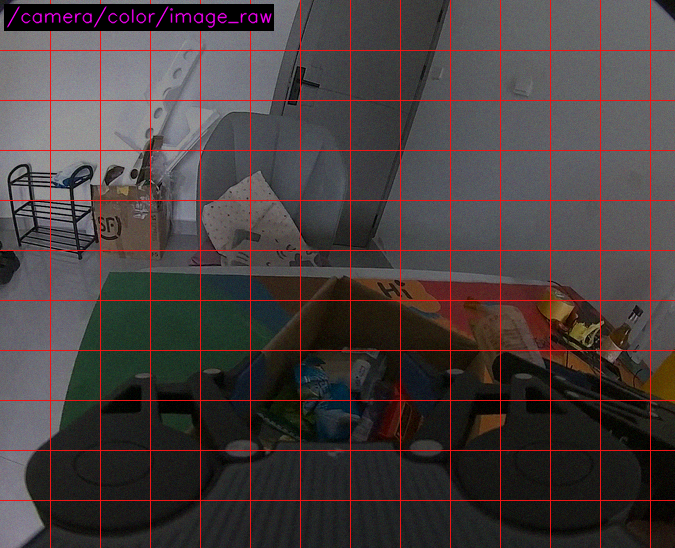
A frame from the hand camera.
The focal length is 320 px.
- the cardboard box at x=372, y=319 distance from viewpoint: 1 foot
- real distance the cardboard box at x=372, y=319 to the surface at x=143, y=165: 5 feet
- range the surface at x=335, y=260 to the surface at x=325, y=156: 4 feet
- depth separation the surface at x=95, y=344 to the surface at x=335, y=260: 6 feet
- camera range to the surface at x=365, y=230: 7 feet
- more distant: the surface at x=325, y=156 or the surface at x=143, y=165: the surface at x=143, y=165
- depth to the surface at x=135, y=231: 5 feet
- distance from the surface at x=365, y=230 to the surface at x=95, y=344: 7 feet
